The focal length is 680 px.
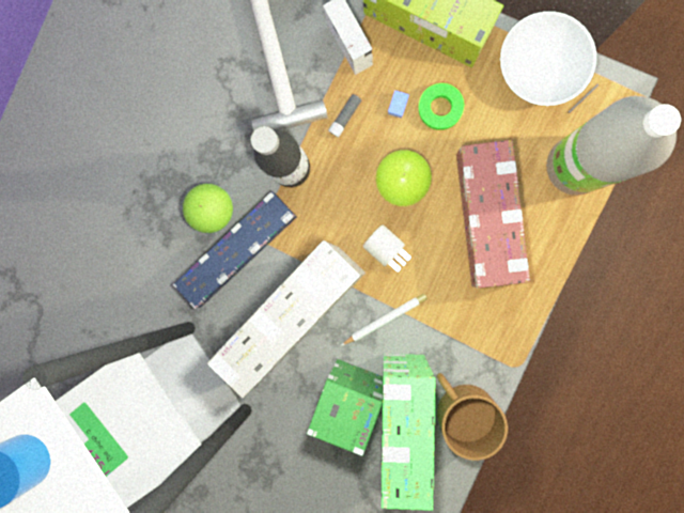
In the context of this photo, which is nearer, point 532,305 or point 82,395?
point 82,395

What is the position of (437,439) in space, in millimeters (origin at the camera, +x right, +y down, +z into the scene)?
(142, 272, 1005)

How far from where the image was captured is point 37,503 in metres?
0.572

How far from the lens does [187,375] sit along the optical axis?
1023 mm

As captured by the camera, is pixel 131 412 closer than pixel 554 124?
Yes

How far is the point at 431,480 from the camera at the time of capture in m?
0.796

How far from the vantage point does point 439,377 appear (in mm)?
943

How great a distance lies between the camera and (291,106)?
99.9cm

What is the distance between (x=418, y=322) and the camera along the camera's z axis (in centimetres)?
100.9

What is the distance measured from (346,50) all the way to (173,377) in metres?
0.547

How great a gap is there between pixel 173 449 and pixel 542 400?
1159mm

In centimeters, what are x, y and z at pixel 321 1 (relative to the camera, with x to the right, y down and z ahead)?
(-3.2, -38.6, 102.4)

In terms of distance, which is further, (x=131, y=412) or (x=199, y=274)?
(x=199, y=274)

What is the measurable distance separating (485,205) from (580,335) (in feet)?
2.980

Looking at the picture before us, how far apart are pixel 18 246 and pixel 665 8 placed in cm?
158.6

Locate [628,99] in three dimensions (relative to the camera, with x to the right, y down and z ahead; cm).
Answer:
(31.9, -17.4, 75.5)

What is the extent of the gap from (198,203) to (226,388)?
11.09 inches

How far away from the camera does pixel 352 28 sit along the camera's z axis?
0.942m

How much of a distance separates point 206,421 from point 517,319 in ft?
1.605

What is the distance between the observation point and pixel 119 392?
0.799m

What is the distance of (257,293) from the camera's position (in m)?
1.024
